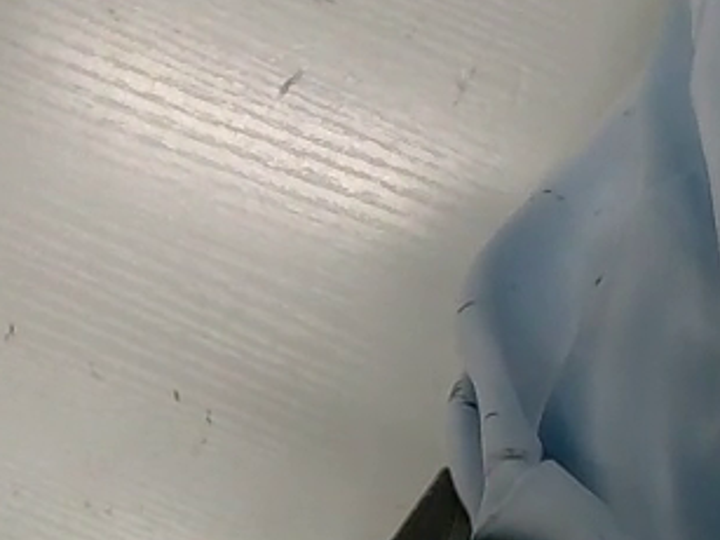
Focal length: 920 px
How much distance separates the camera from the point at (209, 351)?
approx. 0.284 meters

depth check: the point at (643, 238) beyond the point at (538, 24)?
no

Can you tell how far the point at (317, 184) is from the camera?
approx. 0.279 meters

